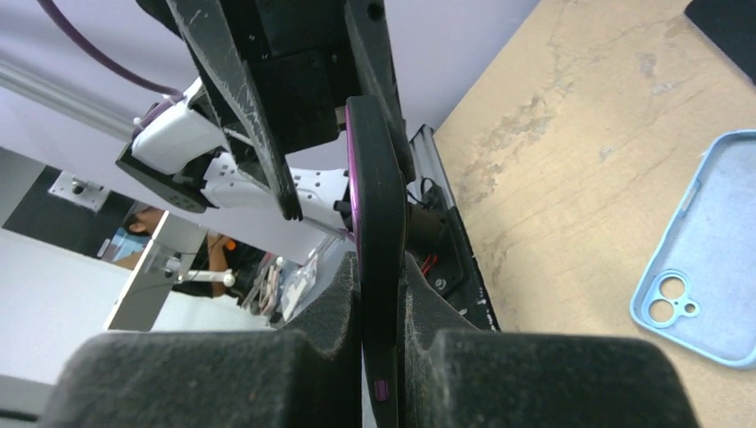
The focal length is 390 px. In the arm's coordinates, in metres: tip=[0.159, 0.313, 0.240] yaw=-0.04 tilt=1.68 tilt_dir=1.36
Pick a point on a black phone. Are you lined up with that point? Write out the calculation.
Black phone: at (723, 18)
Spot straight below the gripper: (697, 407)
Gap right in the picture ≈ 0.181 m
Gap up in the picture ≈ 0.235 m
Picture right, in the arm's axes = (cos(yaw), sin(yaw)) = (cos(-0.04), sin(-0.04)) = (0.999, -0.040)
Picture up, in the arm's axes = (-sin(yaw), cos(yaw)) = (0.040, 0.999)
Move = gap right × picture right + gap up × picture up = 0.181 × (0.999, -0.040) + 0.235 × (0.040, 0.999) = (0.190, 0.228) m
Goal = tip + move = (0.159, 0.313) + (0.190, 0.228) = (0.349, 0.541) m
Length of the move = √(0.190² + 0.228²) = 0.297 m
Lined up (within 0.02 m)? 0.297 ≥ 0.02, so no
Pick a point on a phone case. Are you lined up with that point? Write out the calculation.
Phone case: at (704, 256)
Spot straight below the gripper: (697, 407)
Gap right in the picture ≈ 0.057 m
Gap up in the picture ≈ 0.075 m
Picture right, in the arm's axes = (cos(yaw), sin(yaw)) = (cos(-0.04), sin(-0.04)) = (0.999, -0.040)
Picture up, in the arm's axes = (-sin(yaw), cos(yaw)) = (0.040, 0.999)
Move = gap right × picture right + gap up × picture up = 0.057 × (0.999, -0.040) + 0.075 × (0.040, 0.999) = (0.060, 0.073) m
Goal = tip + move = (0.159, 0.313) + (0.060, 0.073) = (0.219, 0.386) m
Length of the move = √(0.060² + 0.073²) = 0.094 m
Lined up (within 0.02 m)? 0.094 ≥ 0.02, so no
